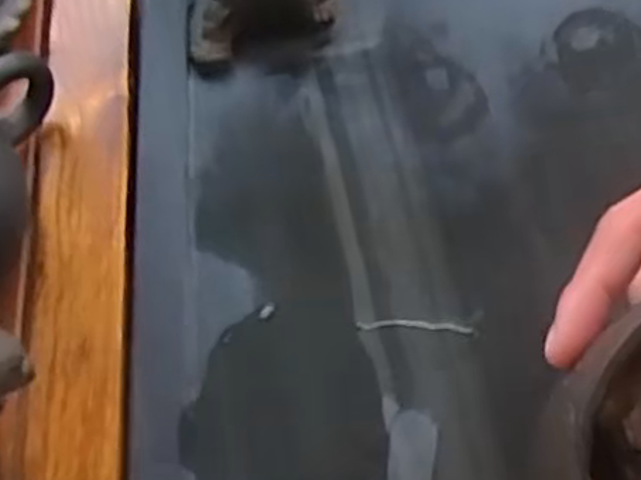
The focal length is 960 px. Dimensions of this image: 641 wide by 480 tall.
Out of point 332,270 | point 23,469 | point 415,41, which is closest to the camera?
point 23,469

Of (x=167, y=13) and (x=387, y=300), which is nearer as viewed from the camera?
(x=387, y=300)

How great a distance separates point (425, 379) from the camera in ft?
1.310

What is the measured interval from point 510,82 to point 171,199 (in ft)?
0.542

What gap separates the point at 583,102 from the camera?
44.7cm

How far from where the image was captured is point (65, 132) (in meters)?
0.425

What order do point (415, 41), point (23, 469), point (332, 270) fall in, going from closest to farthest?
point (23, 469) < point (332, 270) < point (415, 41)

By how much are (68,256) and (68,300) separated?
2.0 cm

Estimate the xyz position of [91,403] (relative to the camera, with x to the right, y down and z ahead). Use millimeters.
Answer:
(-92, 65, 383)

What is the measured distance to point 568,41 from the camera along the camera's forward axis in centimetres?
45.2

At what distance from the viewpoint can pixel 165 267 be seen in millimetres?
409

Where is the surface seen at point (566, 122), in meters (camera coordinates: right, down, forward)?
(0.113, -0.054, 0.444)

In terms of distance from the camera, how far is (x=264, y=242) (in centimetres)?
41.4

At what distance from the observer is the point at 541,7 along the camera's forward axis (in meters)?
0.459

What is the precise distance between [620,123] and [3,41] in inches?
10.98

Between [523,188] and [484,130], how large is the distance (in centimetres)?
3.3

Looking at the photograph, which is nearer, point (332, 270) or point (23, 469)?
point (23, 469)

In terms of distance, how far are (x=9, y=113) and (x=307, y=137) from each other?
129mm

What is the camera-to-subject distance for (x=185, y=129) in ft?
1.421

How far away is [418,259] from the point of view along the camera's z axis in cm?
41.7

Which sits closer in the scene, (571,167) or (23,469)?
(23,469)

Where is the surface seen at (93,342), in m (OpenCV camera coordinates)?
(-0.092, 0.042, 0.391)

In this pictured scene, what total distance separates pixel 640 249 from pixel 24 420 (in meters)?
0.243
